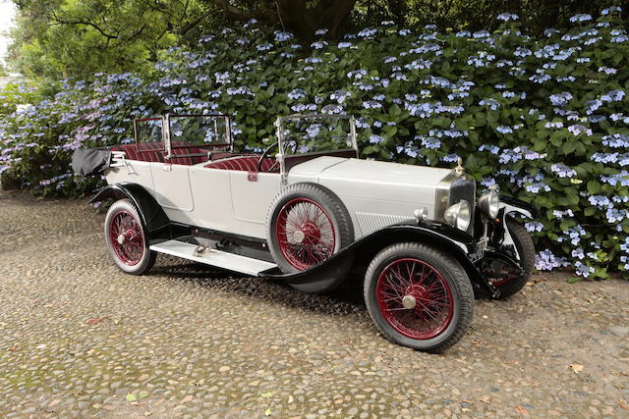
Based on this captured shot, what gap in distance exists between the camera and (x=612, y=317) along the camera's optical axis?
139 inches

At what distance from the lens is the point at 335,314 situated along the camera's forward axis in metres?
3.58

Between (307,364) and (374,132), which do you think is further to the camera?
(374,132)

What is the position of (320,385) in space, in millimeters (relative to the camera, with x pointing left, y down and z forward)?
(-36, 1001, 2660)

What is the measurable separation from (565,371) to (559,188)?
2001 mm

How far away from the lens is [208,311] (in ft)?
12.0

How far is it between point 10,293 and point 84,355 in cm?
169

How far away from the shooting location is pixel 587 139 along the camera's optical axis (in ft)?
14.1

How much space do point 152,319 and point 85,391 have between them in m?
0.93

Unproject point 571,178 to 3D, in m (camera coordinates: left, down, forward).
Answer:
(-2.36, -0.29, 4.30)

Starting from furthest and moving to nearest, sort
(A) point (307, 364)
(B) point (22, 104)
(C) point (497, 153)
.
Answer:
(B) point (22, 104)
(C) point (497, 153)
(A) point (307, 364)

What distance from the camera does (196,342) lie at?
10.4 ft

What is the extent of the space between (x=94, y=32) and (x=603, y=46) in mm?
7848

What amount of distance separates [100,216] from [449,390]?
5839mm

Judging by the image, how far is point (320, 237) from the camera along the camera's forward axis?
345 centimetres

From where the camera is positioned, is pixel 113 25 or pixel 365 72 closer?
pixel 365 72

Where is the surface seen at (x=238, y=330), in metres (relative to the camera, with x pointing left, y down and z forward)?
(0.54, 0.86, 3.34)

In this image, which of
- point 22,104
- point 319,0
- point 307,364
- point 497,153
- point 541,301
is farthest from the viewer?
point 22,104

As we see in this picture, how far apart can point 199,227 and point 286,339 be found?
1.55 meters

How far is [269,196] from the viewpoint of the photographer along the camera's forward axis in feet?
12.2

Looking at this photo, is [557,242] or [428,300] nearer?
[428,300]

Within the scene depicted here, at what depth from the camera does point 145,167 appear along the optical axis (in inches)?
174

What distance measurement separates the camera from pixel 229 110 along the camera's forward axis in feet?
20.1
